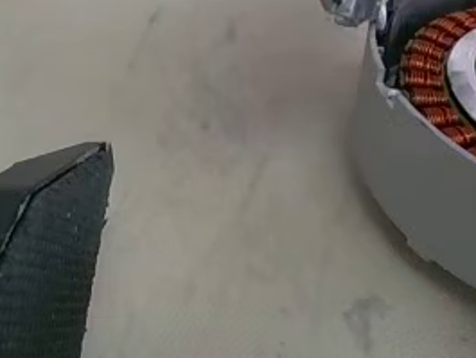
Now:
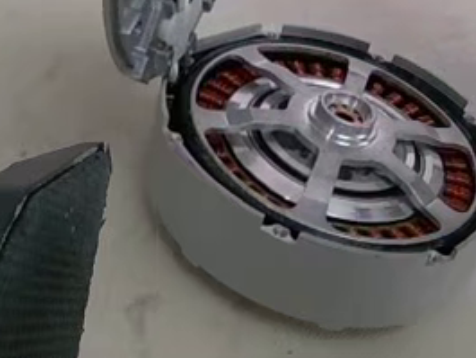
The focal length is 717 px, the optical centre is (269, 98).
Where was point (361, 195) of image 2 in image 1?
out of view
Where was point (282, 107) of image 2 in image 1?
out of view
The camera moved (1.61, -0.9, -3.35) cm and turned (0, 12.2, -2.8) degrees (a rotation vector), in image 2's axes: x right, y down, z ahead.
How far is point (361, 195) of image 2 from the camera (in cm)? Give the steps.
In image 1: out of view, so can't triangulate
Estimated depth ≈ 16.8 cm
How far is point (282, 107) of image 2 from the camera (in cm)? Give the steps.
In image 1: out of view, so can't triangulate
Estimated depth ≈ 18.7 cm
